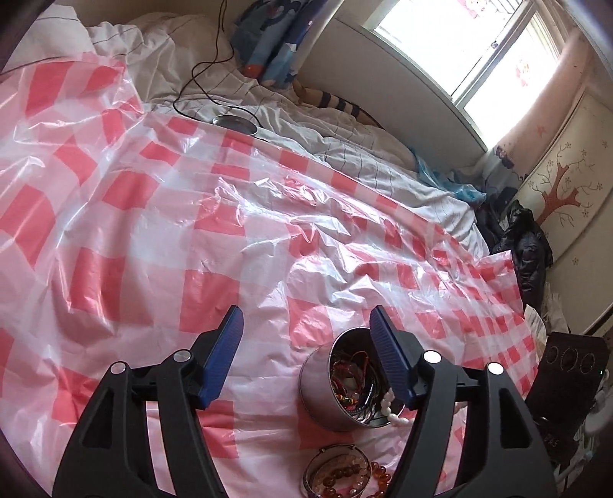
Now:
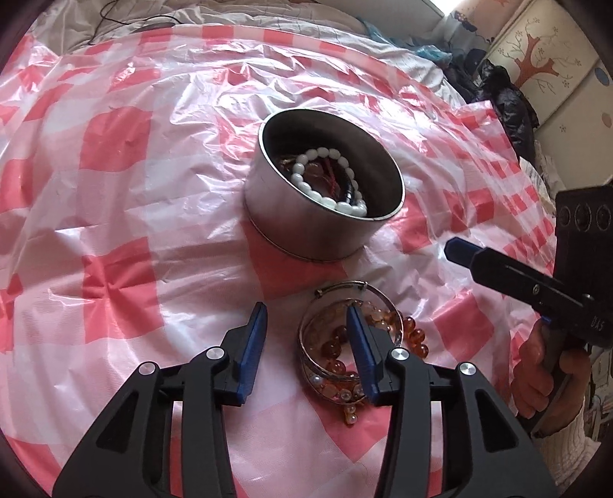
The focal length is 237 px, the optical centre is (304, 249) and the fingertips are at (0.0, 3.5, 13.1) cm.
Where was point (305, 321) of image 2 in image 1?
[313, 466]
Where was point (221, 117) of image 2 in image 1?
[291, 299]
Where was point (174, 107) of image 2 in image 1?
[258, 287]
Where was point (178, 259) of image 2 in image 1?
[252, 420]
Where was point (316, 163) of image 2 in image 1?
[353, 363]
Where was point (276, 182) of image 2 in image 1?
[324, 386]
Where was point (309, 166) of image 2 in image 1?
[349, 366]
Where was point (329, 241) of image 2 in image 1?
[347, 426]
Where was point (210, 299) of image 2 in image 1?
[268, 446]
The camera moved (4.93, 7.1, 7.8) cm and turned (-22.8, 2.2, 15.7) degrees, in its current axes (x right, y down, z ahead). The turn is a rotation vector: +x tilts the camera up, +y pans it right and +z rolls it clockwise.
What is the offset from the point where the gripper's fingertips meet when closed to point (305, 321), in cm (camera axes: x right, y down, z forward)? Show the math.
Match in image 1: (313, 466)
Lens distortion: too large to triangulate
Depth by eye ≈ 12.8 cm
Right of the camera = (x − centre x) × depth / focal length = (305 − 304) × 12.8 / 237 = 0.1 cm
Down from the camera = (y − centre y) × depth / focal length = (321 − 249) × 12.8 / 237 = 3.9 cm
From the fingertips = (right, down, depth) − fingertips = (0.1, 3.9, 12.8) − (0.0, 3.5, 13.1) = (0.1, 0.4, -0.3) cm
Would the fingertips close on that exact spot? yes
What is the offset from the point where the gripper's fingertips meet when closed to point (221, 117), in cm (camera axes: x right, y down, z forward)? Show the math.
Match in image 1: (291, 299)
Lens distortion: too large to triangulate
Depth by eye ≈ 17.0 cm
Right of the camera ≈ -7.1 cm
Down from the camera ≈ -11.2 cm
From the fingertips = (right, down, depth) − fingertips = (-7.1, -11.2, 17.0) − (0.0, 3.5, 13.1) = (-7.1, -14.7, 3.9) cm
Would the fingertips close on that exact spot? no
